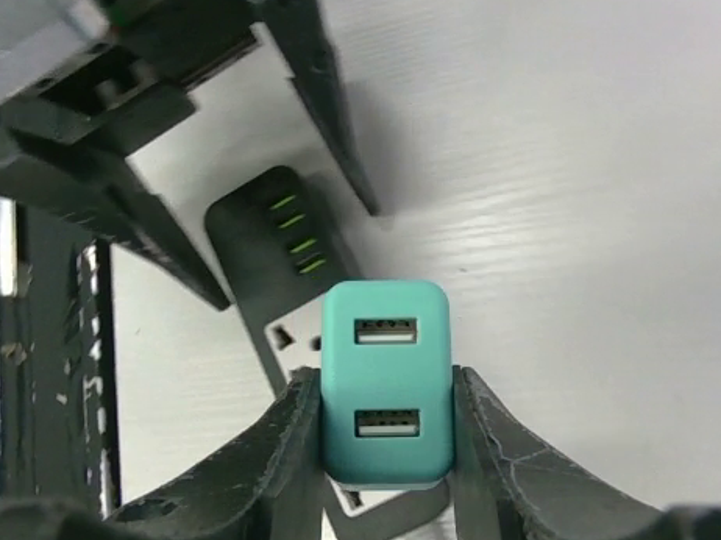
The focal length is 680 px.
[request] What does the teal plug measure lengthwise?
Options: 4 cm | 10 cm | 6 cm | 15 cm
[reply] 4 cm
